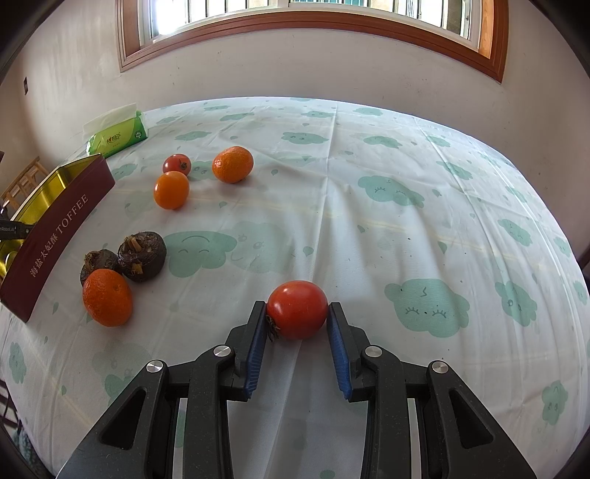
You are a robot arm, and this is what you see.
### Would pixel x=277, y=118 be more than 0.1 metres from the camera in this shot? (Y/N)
Y

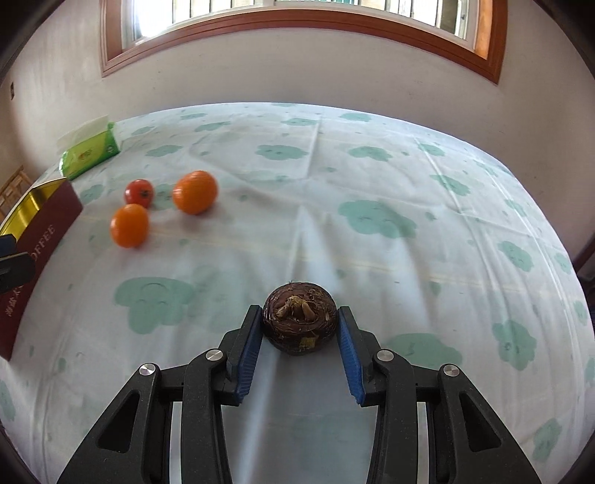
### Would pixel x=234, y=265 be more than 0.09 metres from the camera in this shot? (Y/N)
Y

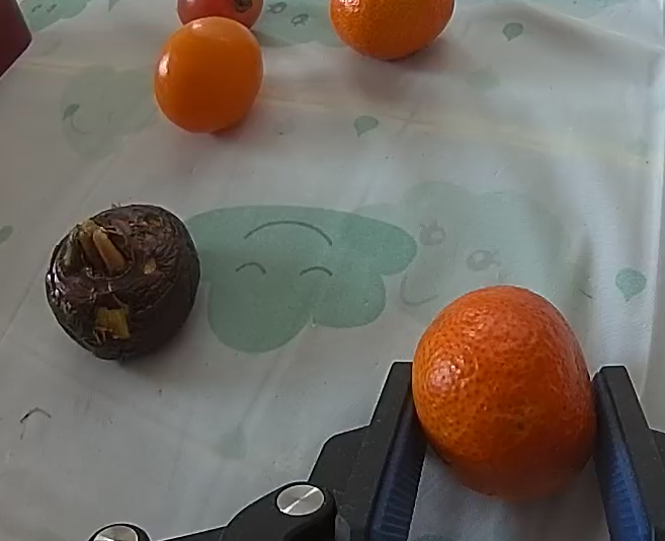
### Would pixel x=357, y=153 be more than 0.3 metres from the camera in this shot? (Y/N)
N

